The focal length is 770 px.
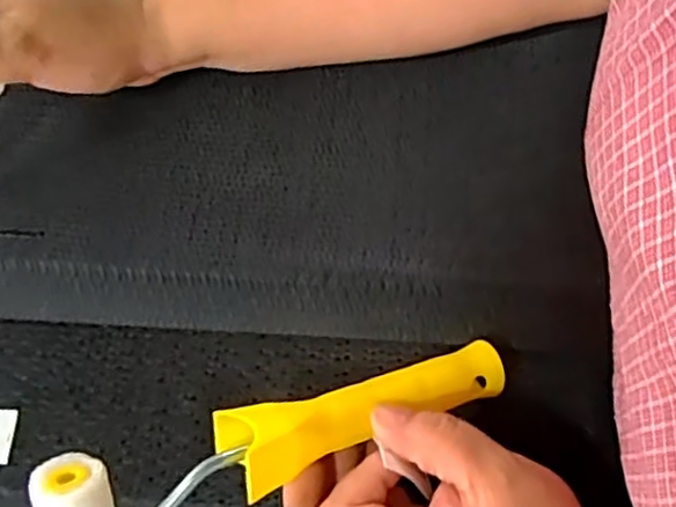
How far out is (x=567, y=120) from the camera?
38.5 cm

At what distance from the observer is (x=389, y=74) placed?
41.0 cm

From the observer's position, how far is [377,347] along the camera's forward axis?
383mm

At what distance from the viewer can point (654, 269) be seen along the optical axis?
24.7cm

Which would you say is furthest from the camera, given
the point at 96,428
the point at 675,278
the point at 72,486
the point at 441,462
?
the point at 96,428

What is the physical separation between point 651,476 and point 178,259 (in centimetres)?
24.5

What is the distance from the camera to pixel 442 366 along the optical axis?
0.349 metres

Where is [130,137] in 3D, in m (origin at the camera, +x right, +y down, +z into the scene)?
(-0.109, -0.061, 0.411)

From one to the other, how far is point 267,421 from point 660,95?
0.631ft

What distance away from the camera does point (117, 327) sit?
0.394 meters

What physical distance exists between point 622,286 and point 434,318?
0.372 ft

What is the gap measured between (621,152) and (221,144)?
0.214 metres

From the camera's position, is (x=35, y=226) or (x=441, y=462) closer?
(x=441, y=462)

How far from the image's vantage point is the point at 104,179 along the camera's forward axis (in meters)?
0.408

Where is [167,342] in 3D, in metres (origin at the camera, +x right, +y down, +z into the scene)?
(-0.085, 0.044, 0.391)

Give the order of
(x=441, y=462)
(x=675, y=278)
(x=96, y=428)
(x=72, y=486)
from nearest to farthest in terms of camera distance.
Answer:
(x=675, y=278), (x=72, y=486), (x=441, y=462), (x=96, y=428)

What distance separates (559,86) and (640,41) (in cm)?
11.9

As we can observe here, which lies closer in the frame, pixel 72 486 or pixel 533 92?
pixel 72 486

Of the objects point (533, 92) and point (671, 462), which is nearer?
point (671, 462)

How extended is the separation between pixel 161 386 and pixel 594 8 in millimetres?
288

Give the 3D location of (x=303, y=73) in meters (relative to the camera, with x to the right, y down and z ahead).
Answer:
(-0.018, -0.097, 0.413)

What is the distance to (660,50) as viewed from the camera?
10.22 inches

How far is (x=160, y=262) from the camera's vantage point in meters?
0.398
